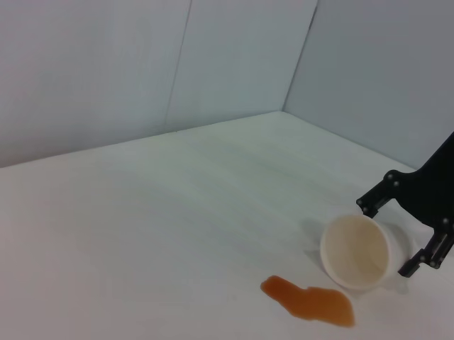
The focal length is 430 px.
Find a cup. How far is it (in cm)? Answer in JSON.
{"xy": [363, 251], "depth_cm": 42.1}
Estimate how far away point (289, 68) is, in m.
0.896
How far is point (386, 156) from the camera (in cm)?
86.4
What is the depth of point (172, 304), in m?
0.330
